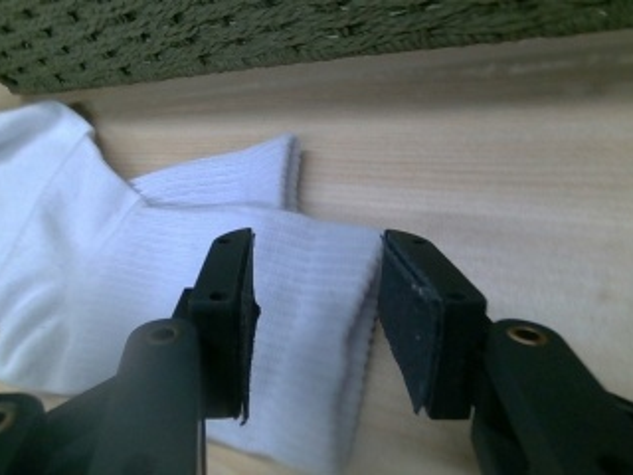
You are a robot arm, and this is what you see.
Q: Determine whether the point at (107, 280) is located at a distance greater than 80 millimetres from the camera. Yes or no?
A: yes
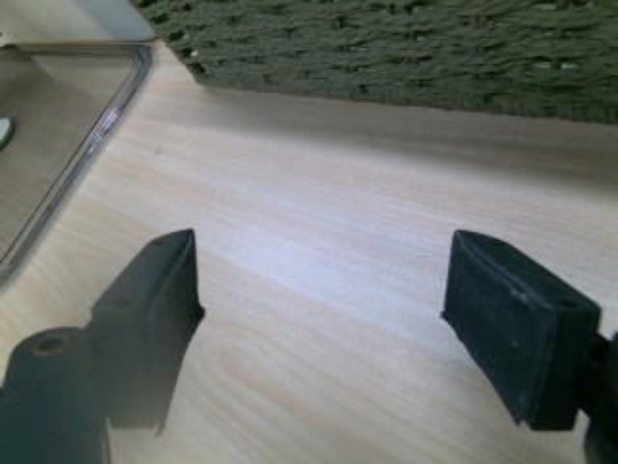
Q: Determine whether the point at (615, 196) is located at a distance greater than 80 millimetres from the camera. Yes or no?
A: yes
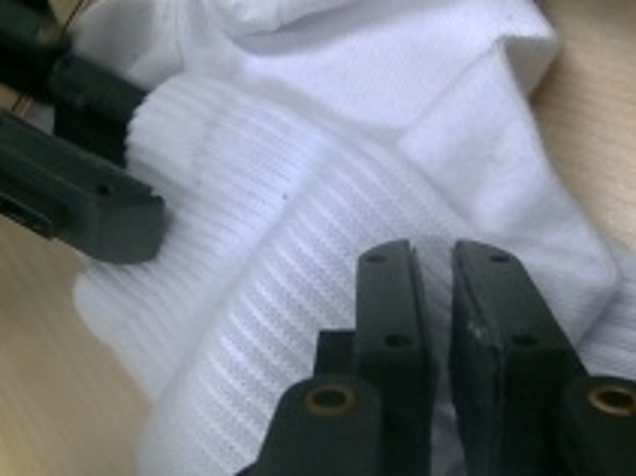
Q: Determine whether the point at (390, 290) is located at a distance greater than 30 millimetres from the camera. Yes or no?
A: yes
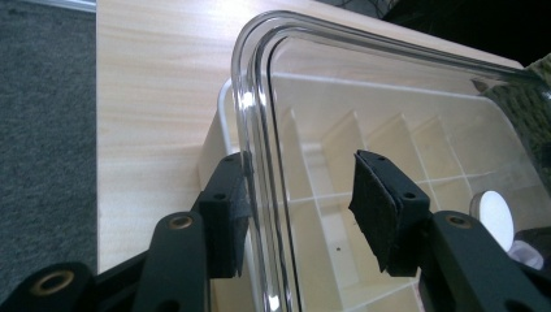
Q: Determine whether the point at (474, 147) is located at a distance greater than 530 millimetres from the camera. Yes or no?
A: no
